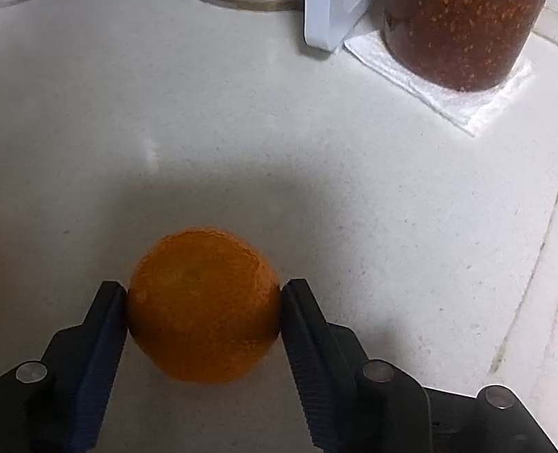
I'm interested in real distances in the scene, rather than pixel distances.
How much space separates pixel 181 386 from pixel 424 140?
156 mm

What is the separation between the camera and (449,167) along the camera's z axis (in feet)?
0.629

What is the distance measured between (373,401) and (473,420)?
0.85 inches

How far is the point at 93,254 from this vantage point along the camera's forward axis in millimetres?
160

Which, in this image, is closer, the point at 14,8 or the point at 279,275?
the point at 279,275

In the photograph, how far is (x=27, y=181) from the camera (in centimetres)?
17.9

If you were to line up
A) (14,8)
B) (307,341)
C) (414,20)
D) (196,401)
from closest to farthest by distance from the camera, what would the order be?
1. (307,341)
2. (196,401)
3. (414,20)
4. (14,8)

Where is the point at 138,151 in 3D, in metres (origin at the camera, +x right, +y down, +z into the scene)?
(-0.066, -0.035, 0.191)

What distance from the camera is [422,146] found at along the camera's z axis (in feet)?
0.652

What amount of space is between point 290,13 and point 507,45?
14.5cm

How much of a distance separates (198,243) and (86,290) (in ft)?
0.221

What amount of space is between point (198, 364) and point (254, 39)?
205mm

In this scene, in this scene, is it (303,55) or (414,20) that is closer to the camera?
(414,20)

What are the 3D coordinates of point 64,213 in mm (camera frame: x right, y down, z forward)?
(-93, -4, 170)

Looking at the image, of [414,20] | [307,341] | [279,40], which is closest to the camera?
[307,341]

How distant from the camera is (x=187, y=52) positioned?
0.777 ft

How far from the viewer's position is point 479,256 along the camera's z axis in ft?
0.546

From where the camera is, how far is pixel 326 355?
0.087m

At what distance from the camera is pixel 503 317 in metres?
0.151

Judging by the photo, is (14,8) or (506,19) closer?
(506,19)

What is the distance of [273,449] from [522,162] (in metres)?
0.177

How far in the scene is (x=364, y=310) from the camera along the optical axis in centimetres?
15.3

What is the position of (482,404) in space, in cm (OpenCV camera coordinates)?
(4.2, 3.6, 7.3)
